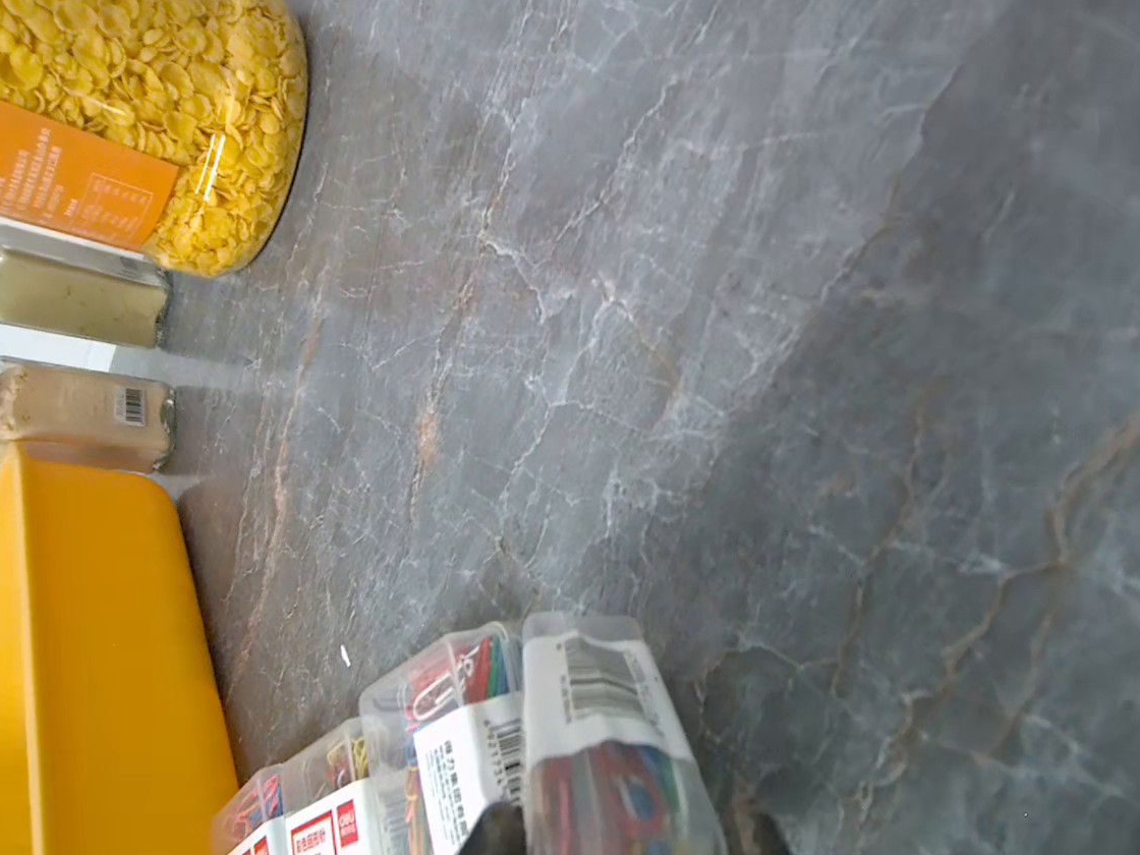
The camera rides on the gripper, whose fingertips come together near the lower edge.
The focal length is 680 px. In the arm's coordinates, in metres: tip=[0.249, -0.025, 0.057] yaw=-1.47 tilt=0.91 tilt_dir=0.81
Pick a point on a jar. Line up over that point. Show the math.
Jar: pixel (95, 418)
Where the gripper would land: (790, 764)
Offset right in the image ~ -0.385 m
Offset up in the image ~ 0.110 m
Image right, in the arm's axes = (cos(yaw), sin(yaw)) = (cos(-1.47), sin(-1.47)) = (0.101, -0.995)
Image up, in the arm's axes = (-sin(yaw), cos(yaw)) = (0.995, 0.101)
Move = offset right * image right + offset up * image up = -0.385 * (0.101, -0.995) + 0.110 * (0.995, 0.101) = (0.071, 0.394) m
New position = tip + move = (0.249, -0.025) + (0.071, 0.394) = (0.320, 0.369) m
Distance to move = sqrt(0.071**2 + 0.394**2) = 0.400 m
Lined up before the move (within 0.02 m)? 0.400 >= 0.02, so no
